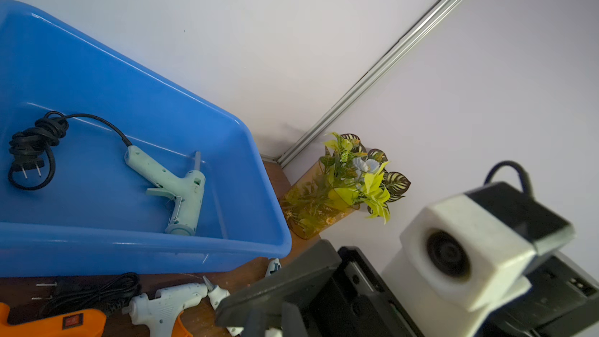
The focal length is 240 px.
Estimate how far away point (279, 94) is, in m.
0.625
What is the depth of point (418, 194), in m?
0.619
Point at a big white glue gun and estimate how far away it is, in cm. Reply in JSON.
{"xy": [157, 312], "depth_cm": 29.1}
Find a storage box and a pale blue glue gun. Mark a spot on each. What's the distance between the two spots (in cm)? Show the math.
Storage box: at (24, 67), depth ≈ 31.6 cm
Pale blue glue gun: at (184, 189), depth ≈ 40.8 cm
Gap across the image ≈ 23.8 cm
Depth gap = 40.8 - 31.6 = 9.2 cm
Straight-line distance = sqrt(gap across the image^2 + depth gap^2) = sqrt(23.8^2 + 9.2^2) = 25.5 cm
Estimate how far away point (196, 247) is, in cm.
25.9
